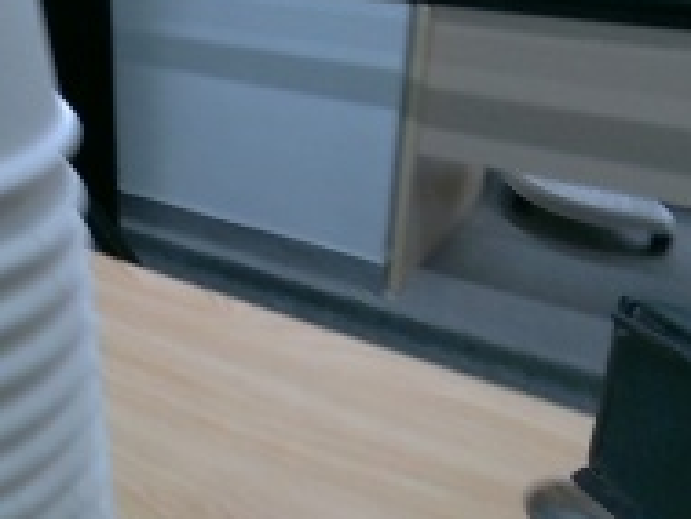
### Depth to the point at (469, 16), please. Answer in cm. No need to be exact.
The point at (469, 16) sits about 144 cm away.

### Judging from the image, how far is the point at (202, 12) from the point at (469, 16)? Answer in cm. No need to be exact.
Looks like 55 cm.

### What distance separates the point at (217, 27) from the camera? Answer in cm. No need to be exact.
Depth: 164 cm.

